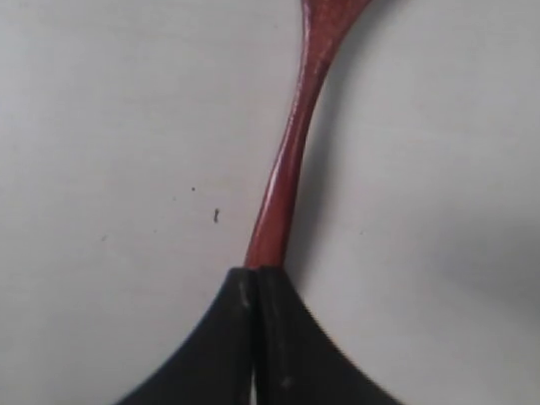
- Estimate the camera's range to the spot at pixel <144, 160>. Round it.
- 7 in.
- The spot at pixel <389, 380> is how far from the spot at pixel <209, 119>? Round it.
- 5 in.
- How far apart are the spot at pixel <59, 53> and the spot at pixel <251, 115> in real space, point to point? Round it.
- 3 in.
